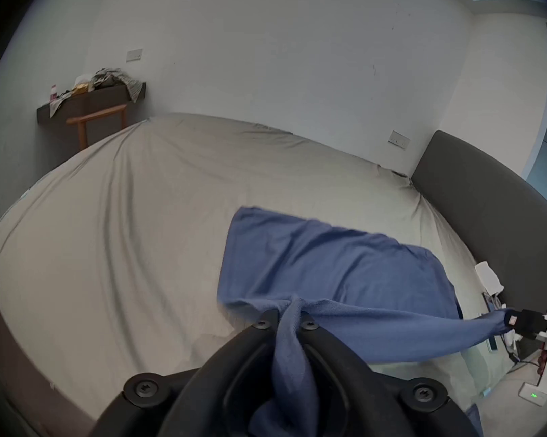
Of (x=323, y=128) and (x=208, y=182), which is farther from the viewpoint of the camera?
(x=323, y=128)

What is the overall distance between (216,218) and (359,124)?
4.016 ft

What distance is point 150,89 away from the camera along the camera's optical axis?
43.17 inches

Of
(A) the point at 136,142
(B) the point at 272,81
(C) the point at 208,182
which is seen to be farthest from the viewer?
(B) the point at 272,81

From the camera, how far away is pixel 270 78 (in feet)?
3.447

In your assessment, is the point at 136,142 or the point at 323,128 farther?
the point at 323,128

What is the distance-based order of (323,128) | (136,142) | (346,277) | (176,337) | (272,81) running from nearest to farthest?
1. (176,337)
2. (346,277)
3. (136,142)
4. (272,81)
5. (323,128)

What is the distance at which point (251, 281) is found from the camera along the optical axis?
32.2cm

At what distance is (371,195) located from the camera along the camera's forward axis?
770mm

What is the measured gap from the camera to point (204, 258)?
0.343 meters

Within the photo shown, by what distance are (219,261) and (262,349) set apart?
29.3cm

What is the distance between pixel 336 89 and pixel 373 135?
0.425 metres

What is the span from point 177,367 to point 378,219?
68.9cm

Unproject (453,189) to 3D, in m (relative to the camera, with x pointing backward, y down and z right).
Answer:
(-0.820, -0.198, 1.090)

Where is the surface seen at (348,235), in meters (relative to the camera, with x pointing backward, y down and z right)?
(-0.486, 0.045, 0.199)

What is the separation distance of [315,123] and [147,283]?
130.6 cm

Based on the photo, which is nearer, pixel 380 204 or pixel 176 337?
pixel 176 337

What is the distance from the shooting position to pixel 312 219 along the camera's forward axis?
505 mm

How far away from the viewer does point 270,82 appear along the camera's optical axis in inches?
42.08

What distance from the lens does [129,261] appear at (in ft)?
0.943

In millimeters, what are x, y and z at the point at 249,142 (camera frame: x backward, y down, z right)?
(-907, -376, -125)

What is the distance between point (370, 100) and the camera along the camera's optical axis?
1.048m

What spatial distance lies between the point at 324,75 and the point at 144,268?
136.1cm
